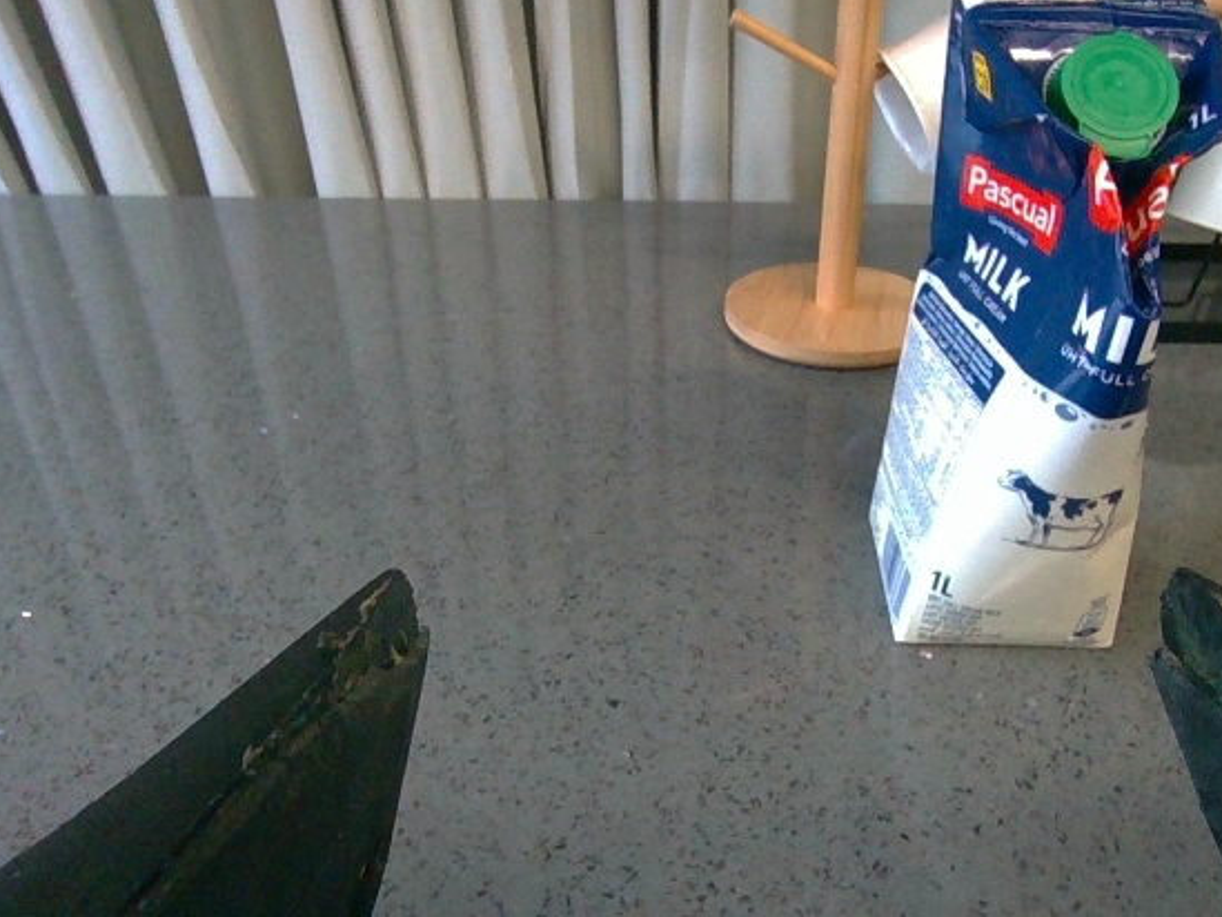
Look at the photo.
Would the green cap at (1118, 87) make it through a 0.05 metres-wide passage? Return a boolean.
true
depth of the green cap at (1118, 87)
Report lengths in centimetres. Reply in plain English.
The depth of the green cap at (1118, 87) is 22.3 centimetres.
